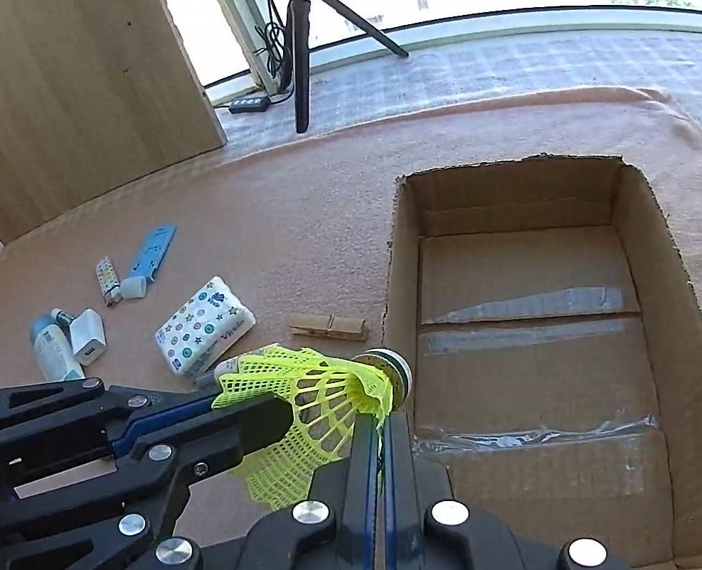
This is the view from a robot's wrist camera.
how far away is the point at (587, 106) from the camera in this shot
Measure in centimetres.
38.2 centimetres

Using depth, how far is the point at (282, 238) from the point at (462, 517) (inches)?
13.5 inches

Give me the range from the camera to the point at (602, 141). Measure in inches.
13.8 inches

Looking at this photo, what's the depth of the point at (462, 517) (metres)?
0.072 metres

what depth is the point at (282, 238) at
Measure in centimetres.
39.4 centimetres

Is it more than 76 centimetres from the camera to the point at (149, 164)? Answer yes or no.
no

